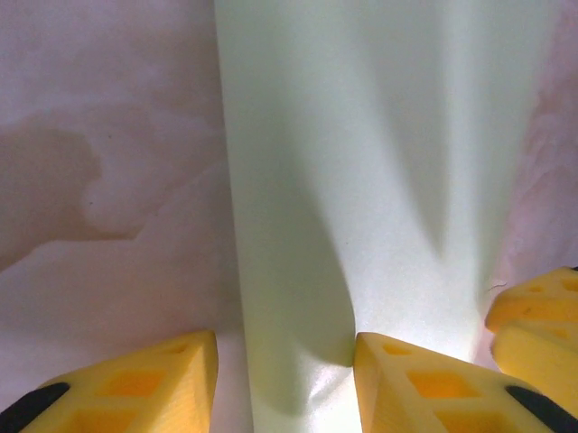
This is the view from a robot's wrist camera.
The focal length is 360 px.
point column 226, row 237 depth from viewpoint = 0.090 meters
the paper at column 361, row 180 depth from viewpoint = 0.103 meters
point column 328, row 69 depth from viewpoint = 0.089 meters
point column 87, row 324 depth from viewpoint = 0.081 meters
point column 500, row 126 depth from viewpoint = 0.122 meters
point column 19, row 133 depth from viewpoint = 0.066 meters
